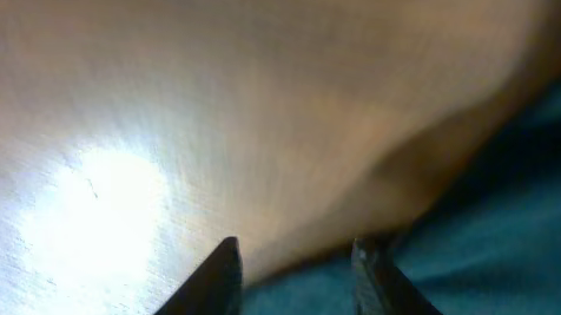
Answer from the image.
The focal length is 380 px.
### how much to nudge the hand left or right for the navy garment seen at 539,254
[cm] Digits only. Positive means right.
7.3

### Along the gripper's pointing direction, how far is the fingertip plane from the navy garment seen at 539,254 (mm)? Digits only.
15

